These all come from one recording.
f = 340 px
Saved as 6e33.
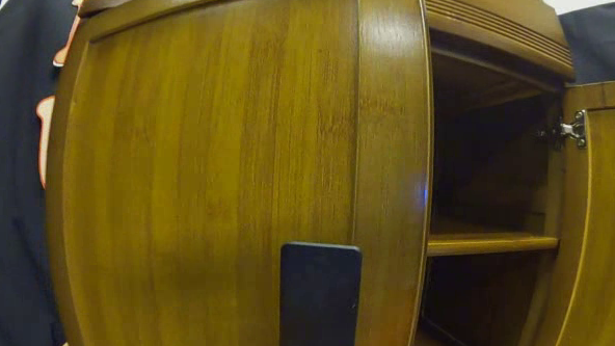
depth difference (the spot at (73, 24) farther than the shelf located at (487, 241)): 33.7 cm
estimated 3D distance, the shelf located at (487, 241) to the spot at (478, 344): 28.0 cm
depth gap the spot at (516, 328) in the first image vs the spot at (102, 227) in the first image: 15.7 cm
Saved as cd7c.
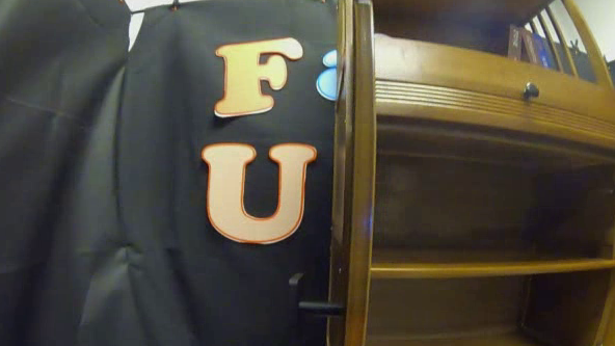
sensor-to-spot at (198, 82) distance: 96.6 cm
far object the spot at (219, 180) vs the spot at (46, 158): The spot at (219, 180)
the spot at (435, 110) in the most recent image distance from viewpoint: 42.4 cm
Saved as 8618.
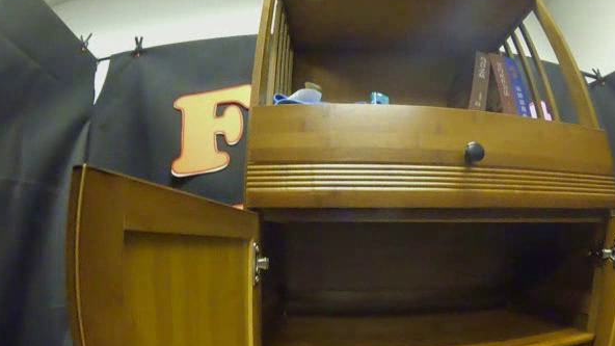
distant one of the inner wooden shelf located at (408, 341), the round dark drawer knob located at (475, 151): The inner wooden shelf
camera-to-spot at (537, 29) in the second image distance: 70.8 cm
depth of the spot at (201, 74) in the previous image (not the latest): 97.1 cm
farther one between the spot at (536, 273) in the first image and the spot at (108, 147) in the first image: The spot at (536, 273) in the first image
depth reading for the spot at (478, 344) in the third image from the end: 42.2 cm
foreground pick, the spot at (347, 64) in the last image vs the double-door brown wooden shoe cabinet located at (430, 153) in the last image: The double-door brown wooden shoe cabinet located at (430, 153) in the last image
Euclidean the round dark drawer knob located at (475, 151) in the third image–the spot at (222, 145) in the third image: 71.0 cm
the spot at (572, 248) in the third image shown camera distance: 42.8 cm
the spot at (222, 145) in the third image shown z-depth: 91.9 cm
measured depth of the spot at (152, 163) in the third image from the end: 18.2 cm
